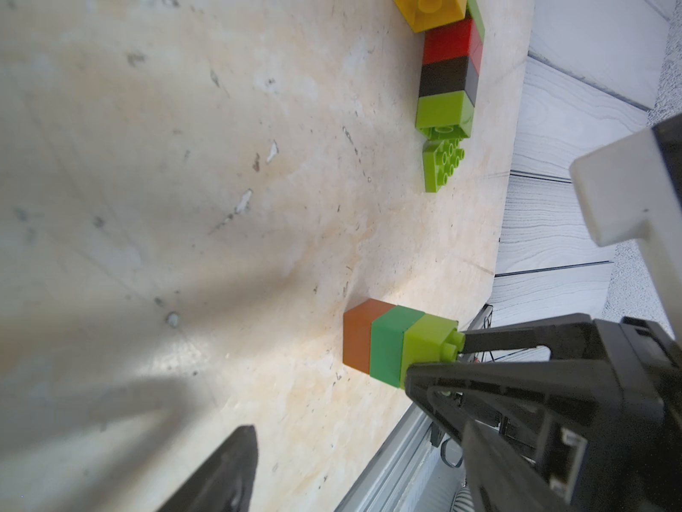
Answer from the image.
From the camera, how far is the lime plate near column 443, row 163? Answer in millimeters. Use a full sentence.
From the viewpoint of this photo, the lime plate near column 443, row 163 is 222mm away.
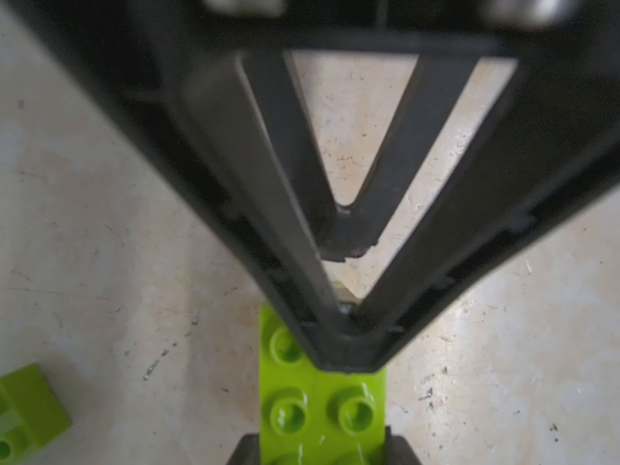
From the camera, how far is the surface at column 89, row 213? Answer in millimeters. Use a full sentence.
From the viewpoint of this photo, the surface at column 89, row 213 is 147mm away.
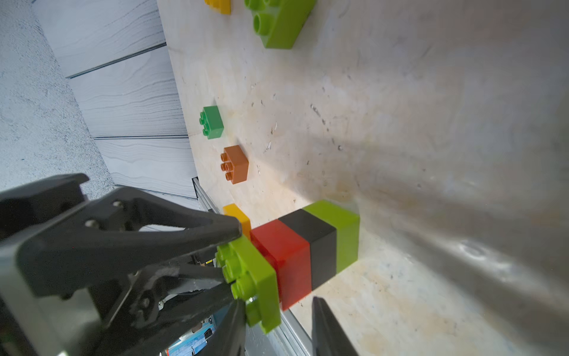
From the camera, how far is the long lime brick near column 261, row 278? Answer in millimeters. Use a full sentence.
From the viewpoint of this photo, the long lime brick near column 261, row 278 is 83mm away.
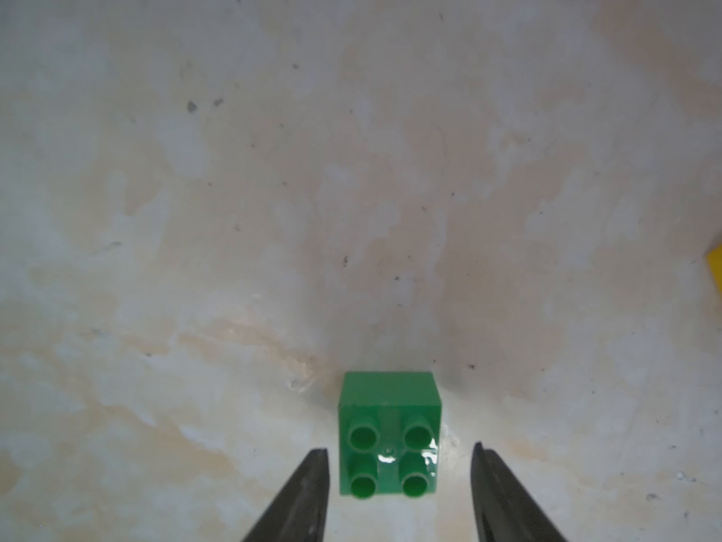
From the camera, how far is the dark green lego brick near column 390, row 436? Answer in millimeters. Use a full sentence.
From the viewpoint of this photo, the dark green lego brick near column 390, row 436 is 90mm away.
